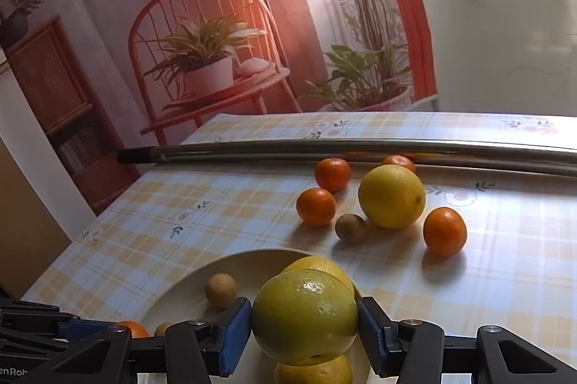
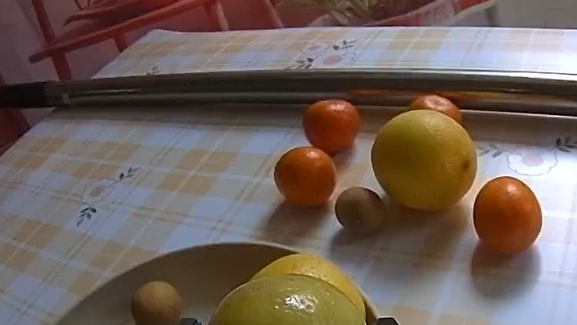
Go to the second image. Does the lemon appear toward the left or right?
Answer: right
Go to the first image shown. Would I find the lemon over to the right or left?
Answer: right
